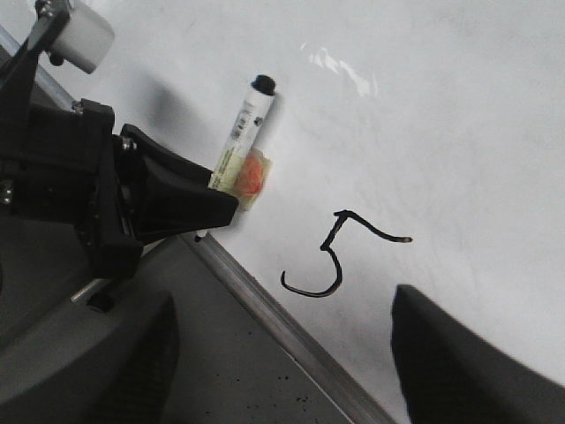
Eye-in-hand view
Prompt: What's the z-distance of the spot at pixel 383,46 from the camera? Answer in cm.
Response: 23.9 centimeters.

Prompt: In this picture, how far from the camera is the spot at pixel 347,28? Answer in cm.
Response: The camera is 25.1 centimeters from the spot at pixel 347,28.

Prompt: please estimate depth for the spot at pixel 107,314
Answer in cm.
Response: I'd say 132.7 centimeters.

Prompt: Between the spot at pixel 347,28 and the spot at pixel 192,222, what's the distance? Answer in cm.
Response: ~14.7 centimeters

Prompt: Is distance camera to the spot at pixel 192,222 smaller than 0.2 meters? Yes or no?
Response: No

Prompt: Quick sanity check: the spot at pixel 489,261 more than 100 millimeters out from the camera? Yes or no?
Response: Yes

